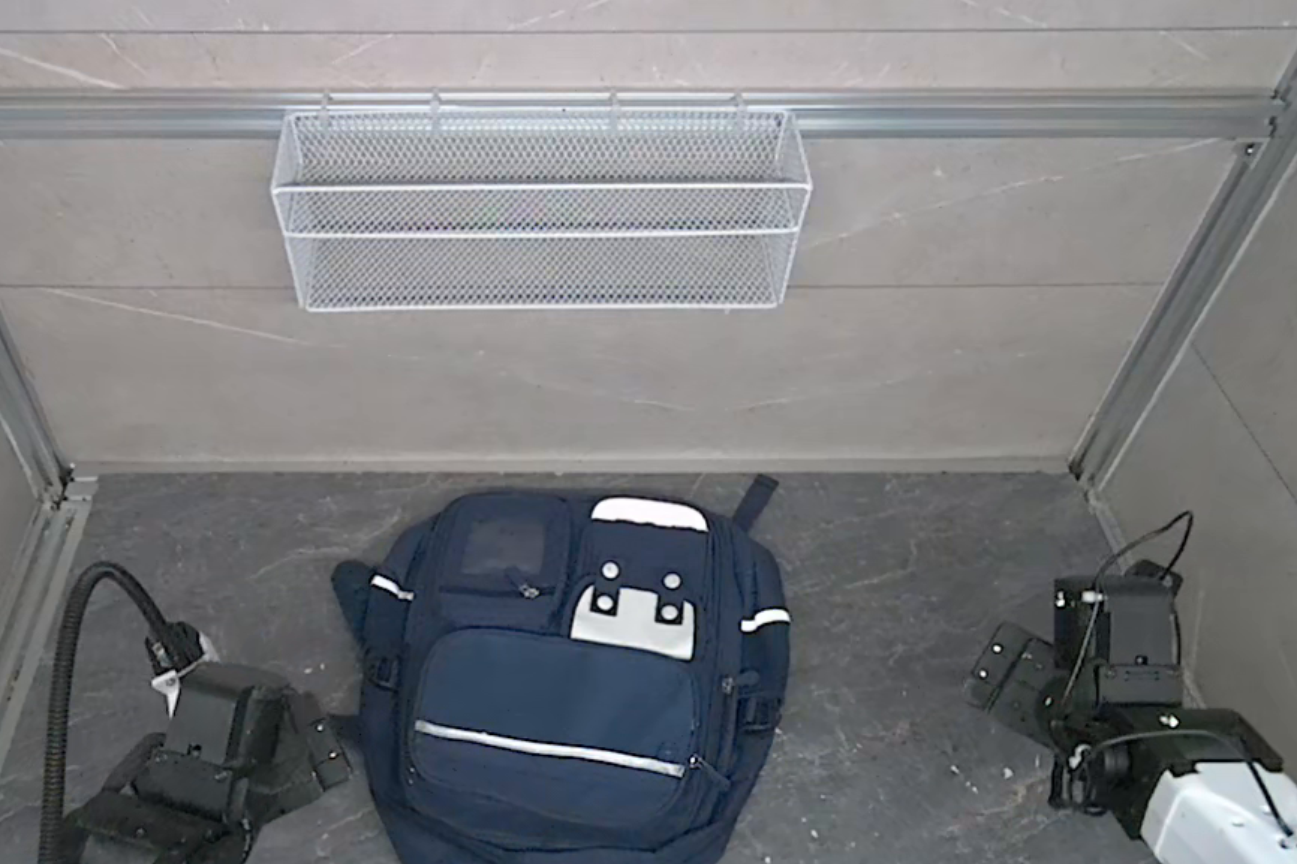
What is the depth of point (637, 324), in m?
1.11
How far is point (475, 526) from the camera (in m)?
1.09
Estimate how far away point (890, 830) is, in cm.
95.9
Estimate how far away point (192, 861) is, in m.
0.56
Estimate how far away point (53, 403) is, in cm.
121.7
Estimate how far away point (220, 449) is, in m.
1.24
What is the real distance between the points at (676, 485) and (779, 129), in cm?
40.5
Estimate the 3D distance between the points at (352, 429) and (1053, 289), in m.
0.77
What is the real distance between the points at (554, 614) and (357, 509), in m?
0.31
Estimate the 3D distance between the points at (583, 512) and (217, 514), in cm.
41.0
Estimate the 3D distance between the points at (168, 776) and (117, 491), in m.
0.68
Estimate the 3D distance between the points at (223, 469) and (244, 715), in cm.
67.3
